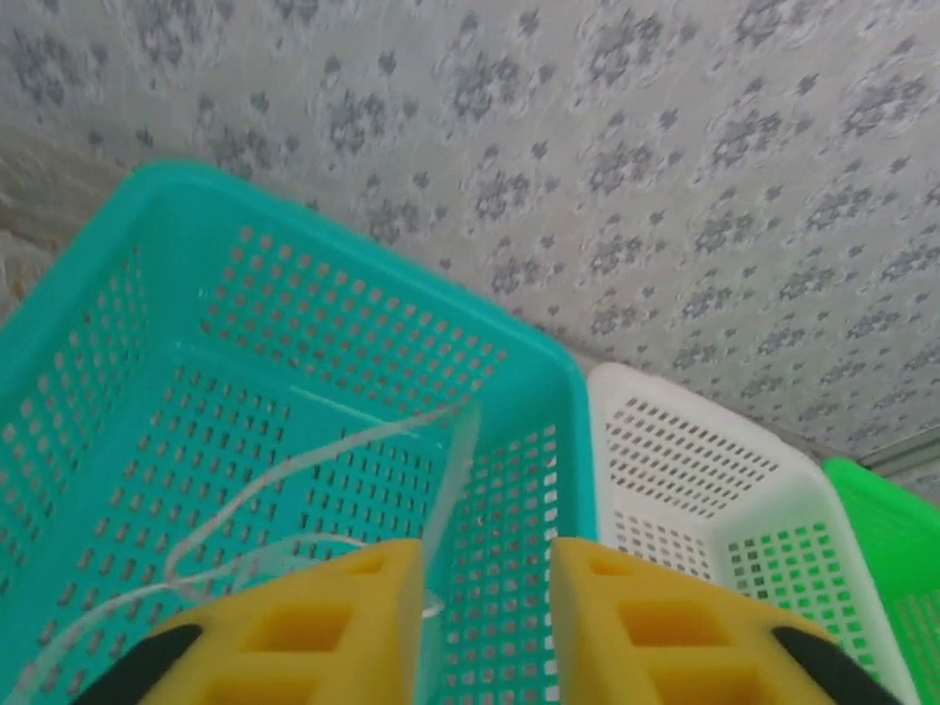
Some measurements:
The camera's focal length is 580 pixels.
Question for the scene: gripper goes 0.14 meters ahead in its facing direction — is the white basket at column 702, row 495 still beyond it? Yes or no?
Yes.
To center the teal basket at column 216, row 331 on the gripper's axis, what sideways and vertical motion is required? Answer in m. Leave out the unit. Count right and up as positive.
[-0.153, -0.059]
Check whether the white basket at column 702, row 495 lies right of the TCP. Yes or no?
Yes.
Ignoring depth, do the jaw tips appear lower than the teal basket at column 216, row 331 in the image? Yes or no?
Yes.
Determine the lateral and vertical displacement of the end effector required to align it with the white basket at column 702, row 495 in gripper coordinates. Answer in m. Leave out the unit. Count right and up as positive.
[0.180, -0.237]
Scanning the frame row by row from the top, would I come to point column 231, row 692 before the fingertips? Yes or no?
No.
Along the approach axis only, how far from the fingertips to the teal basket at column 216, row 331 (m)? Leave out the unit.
0.232
